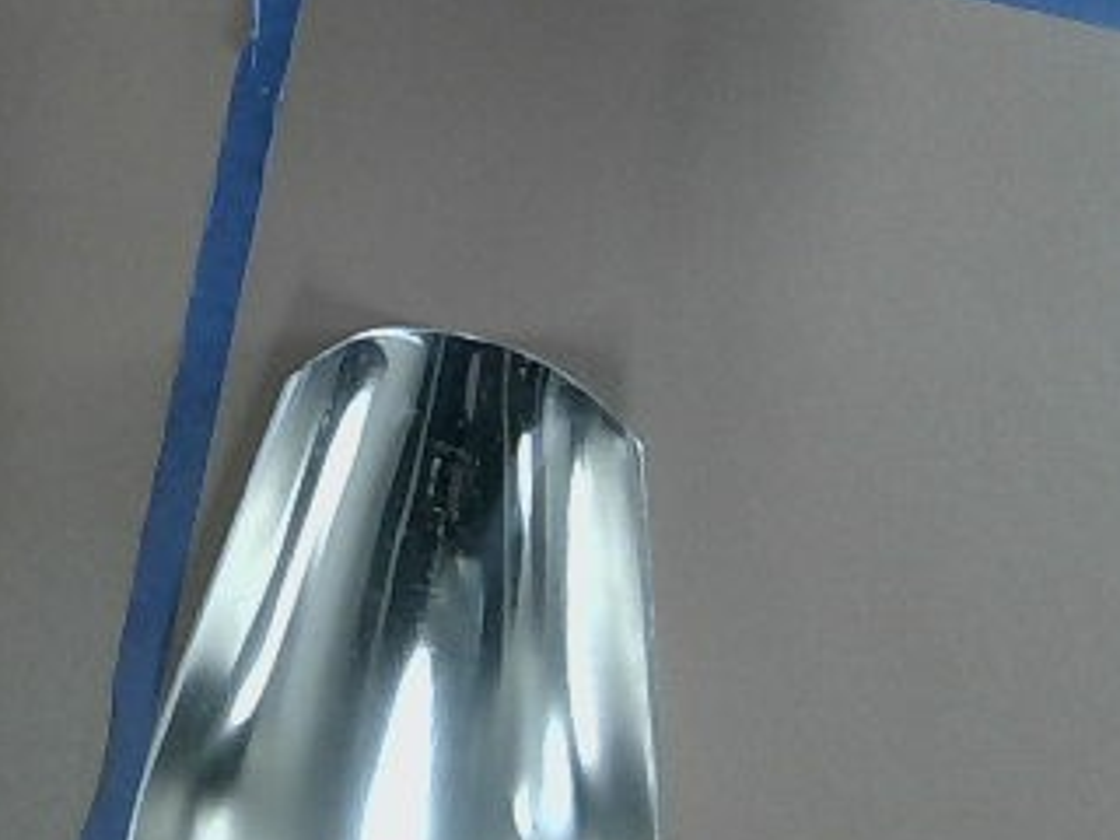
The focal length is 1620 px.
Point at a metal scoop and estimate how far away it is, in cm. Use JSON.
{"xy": [397, 761], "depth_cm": 31.7}
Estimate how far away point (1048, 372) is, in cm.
34.6
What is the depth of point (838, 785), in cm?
34.6
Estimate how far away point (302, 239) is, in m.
0.331
